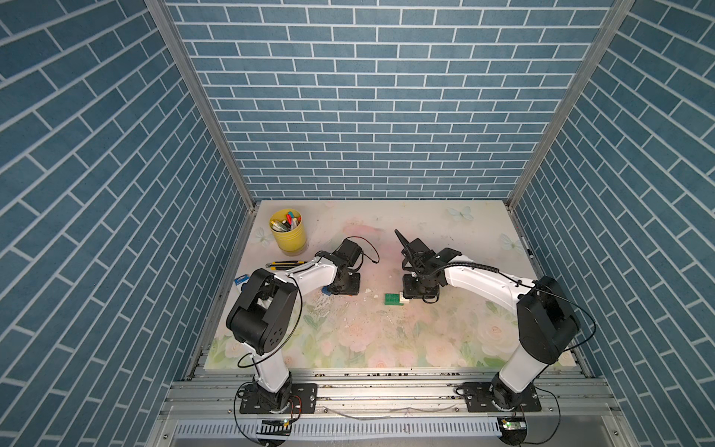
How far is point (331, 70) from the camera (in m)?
0.839
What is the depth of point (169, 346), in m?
0.765
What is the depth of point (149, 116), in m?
0.695
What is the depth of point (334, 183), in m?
1.186
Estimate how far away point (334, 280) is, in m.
0.691
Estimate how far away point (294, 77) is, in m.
0.855
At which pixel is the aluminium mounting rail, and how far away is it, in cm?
(355, 406), 74.5 cm
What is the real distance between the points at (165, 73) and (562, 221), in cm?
131.0
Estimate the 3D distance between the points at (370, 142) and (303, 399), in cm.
85.8
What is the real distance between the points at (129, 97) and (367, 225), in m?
0.811
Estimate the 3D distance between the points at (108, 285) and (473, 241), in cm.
111.0
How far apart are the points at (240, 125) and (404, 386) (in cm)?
100.8
